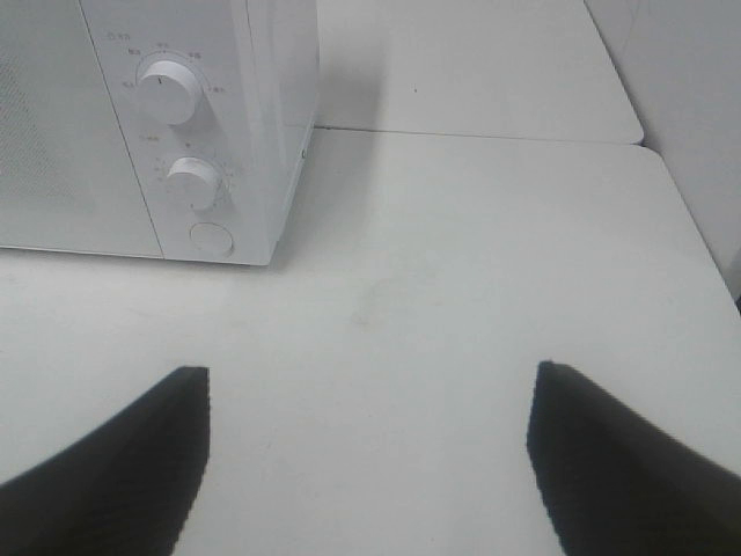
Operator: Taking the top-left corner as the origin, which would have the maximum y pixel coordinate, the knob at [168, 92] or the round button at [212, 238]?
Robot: the round button
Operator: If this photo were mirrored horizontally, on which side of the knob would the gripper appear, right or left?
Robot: left
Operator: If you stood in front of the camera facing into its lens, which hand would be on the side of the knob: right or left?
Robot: right
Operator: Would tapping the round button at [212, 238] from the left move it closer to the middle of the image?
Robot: yes
